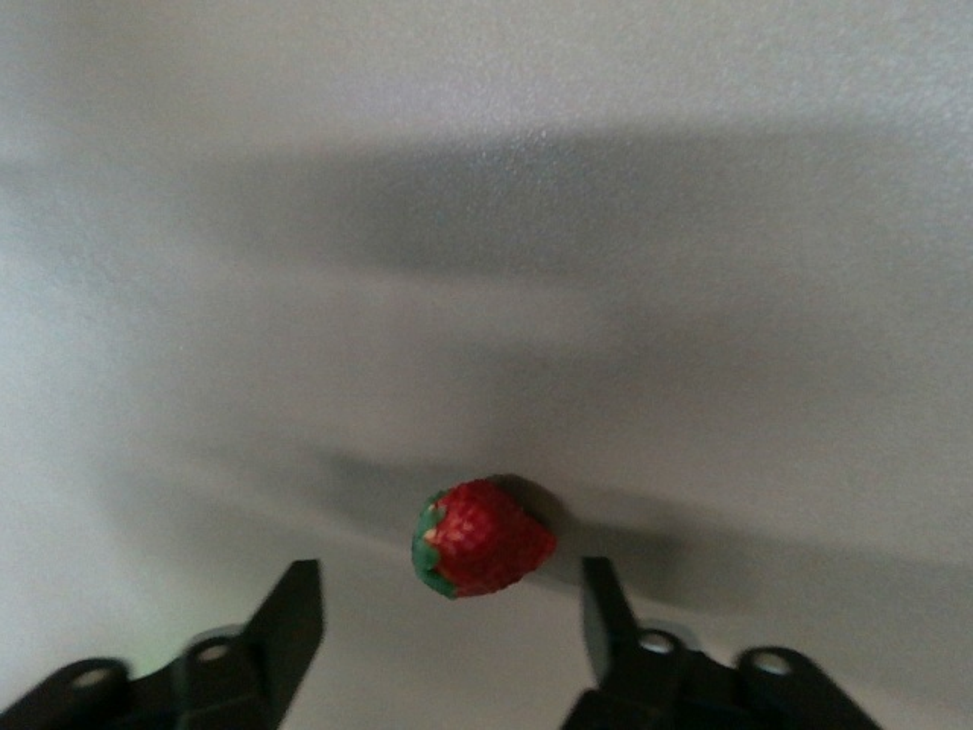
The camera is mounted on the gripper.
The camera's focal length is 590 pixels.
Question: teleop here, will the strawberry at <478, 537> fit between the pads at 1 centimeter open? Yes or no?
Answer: no

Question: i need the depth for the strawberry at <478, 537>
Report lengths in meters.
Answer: 0.15

